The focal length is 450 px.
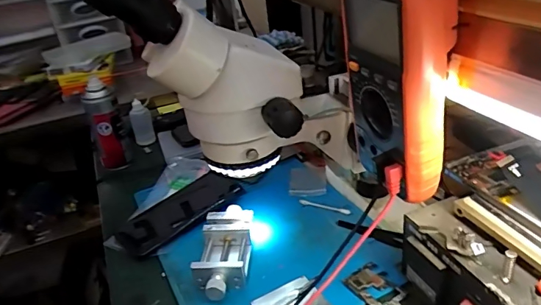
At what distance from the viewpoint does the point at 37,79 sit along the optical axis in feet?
3.484

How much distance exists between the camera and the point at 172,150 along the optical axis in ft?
2.462

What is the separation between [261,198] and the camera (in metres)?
0.630

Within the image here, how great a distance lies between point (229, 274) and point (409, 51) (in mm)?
296

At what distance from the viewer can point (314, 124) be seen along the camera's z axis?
19.21 inches

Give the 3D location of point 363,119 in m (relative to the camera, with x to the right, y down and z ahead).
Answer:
(0.082, -0.029, 0.396)

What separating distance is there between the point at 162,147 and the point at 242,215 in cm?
28.5

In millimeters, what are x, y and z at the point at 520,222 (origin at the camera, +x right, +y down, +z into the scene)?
(207, 58, 374)

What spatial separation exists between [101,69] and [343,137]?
2.252 ft

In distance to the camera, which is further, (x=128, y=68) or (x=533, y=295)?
(x=128, y=68)

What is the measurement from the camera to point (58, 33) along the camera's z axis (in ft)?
3.674

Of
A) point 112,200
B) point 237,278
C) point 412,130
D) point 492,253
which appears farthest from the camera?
point 112,200

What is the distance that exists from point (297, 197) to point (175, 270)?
0.193 metres

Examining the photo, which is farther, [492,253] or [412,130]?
[492,253]

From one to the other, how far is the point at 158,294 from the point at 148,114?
41.1cm

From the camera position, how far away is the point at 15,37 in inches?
43.54

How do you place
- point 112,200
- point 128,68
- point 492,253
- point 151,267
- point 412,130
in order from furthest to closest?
point 128,68
point 112,200
point 151,267
point 492,253
point 412,130

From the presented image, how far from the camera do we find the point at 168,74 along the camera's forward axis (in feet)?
1.311

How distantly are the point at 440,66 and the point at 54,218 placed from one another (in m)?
0.976

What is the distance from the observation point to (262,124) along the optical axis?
0.439 metres

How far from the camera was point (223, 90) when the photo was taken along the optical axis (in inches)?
16.03

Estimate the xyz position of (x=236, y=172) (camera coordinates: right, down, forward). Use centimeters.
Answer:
(-3.6, 2.1, 47.2)
